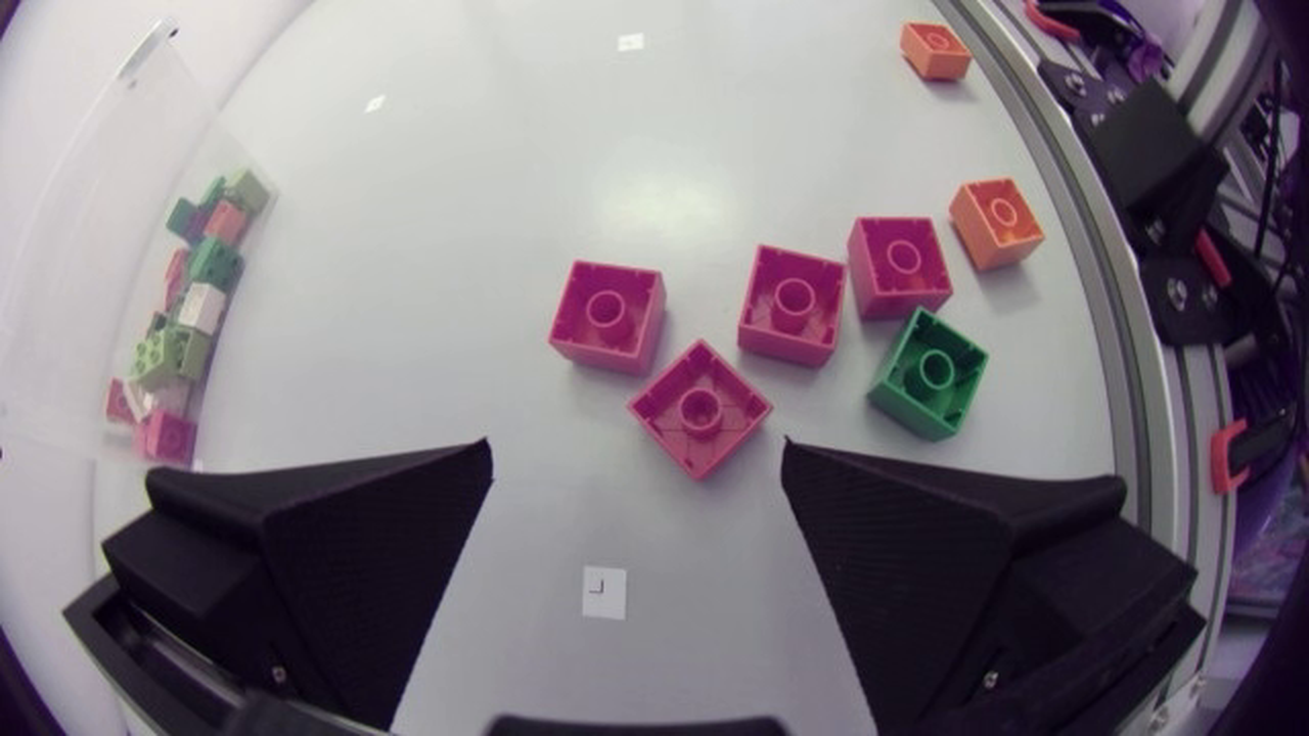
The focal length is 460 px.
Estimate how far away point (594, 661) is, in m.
0.13
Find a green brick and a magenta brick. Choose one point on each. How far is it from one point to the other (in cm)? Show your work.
Green brick: at (929, 375), depth ~ 13.6 cm
Magenta brick: at (702, 409), depth ~ 14.4 cm
Difference in the image plane ~ 8.0 cm
Depth difference = 14.4 - 13.6 = 0.8 cm
Straight-line distance = sqrt(difference in the image plane**2 + depth difference**2) = sqrt(8.0**2 + 0.8**2) = 8.0 cm
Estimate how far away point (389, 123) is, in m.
0.26
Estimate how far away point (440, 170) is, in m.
0.23
